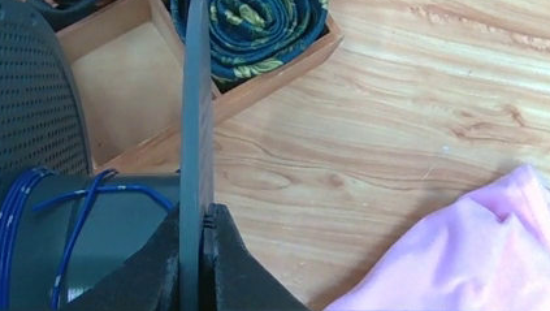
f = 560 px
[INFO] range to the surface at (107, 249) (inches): 6.3
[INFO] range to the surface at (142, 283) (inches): 3.5
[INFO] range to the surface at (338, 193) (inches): 15.1
